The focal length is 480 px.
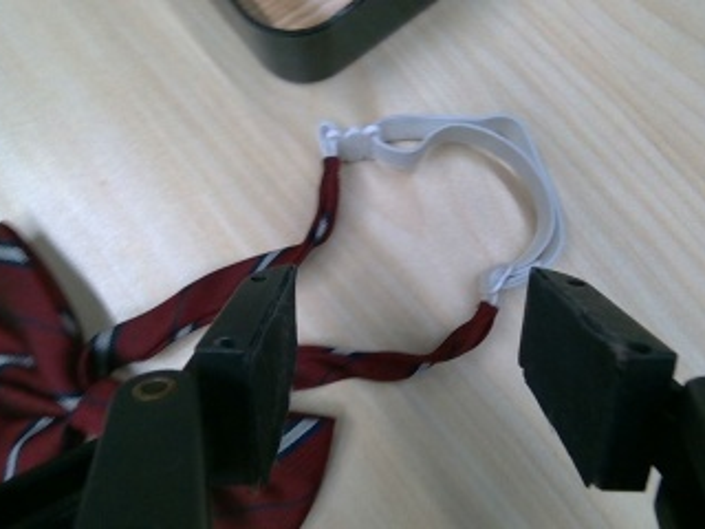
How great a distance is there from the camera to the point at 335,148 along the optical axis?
0.158 metres

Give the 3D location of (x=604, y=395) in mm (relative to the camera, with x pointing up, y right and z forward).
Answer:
(-19, 37, 69)

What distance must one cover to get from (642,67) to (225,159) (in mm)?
148

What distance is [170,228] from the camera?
0.160 meters

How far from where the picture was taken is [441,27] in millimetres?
166

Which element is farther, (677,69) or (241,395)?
(677,69)

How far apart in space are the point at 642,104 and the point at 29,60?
213 mm

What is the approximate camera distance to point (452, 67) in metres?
0.165

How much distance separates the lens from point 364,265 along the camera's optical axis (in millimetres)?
158

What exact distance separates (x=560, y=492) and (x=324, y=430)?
3.05 inches

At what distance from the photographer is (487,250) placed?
0.518 feet

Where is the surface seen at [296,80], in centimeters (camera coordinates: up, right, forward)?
(6.2, -1.9, 16.3)

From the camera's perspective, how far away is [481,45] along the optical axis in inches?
6.51

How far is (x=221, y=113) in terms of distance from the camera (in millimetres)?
165

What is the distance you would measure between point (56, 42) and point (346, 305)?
13.7cm

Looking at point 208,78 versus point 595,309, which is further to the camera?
point 208,78

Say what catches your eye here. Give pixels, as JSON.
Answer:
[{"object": "flat white elastic band", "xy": [525, 170]}]
